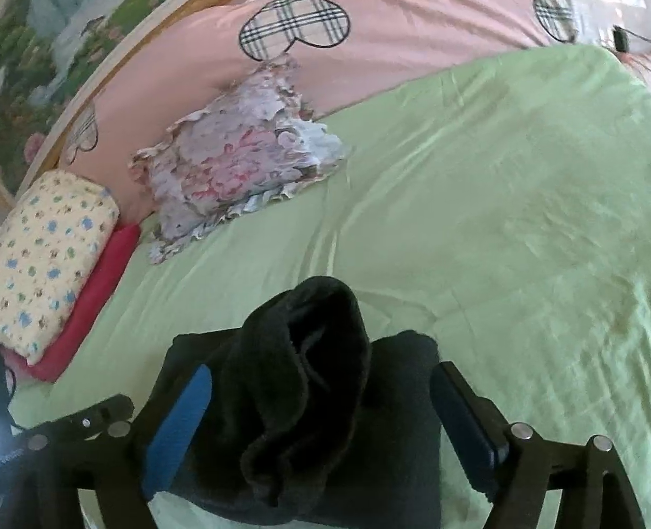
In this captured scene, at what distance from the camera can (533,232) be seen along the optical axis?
0.23 m

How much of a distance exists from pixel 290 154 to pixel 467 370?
17.73 inches

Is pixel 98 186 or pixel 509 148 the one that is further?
pixel 98 186

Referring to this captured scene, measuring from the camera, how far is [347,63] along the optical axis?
518 mm

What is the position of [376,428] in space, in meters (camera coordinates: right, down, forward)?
(0.027, 0.084, 0.147)

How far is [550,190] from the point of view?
24.6 cm

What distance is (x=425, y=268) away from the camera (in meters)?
0.27

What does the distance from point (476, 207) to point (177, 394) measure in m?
0.30

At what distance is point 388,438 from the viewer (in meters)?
0.14

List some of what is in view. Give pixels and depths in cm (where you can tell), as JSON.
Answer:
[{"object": "yellowish printed pillow", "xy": [38, 258]}, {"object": "red pillow", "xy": [105, 279], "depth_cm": 64.2}, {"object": "pink headboard cover", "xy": [401, 25], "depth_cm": 46.9}, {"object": "framed landscape painting", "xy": [64, 40]}, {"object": "cloth", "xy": [308, 392]}]

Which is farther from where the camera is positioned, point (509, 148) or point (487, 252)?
point (509, 148)

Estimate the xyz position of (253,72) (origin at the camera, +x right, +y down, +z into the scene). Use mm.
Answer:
(-134, -366, 513)

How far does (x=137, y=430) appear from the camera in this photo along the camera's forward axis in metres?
0.07

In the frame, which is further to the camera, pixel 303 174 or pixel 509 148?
pixel 303 174

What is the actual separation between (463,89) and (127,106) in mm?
699

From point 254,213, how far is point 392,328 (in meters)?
0.37

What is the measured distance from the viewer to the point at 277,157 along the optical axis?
52.1 cm

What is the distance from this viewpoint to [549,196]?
24.3 centimetres
